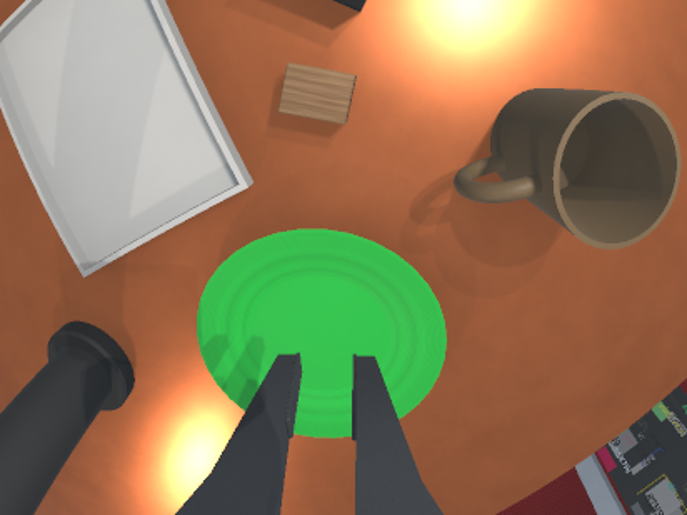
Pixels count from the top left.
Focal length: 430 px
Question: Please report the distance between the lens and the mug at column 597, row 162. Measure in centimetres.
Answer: 24

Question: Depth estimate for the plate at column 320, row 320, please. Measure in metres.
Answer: 0.31

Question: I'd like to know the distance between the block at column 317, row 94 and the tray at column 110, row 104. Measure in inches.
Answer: 6

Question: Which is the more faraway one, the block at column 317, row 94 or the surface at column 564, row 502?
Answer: surface at column 564, row 502

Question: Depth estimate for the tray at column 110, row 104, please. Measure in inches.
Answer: 10

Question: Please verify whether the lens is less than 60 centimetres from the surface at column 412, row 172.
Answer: Yep

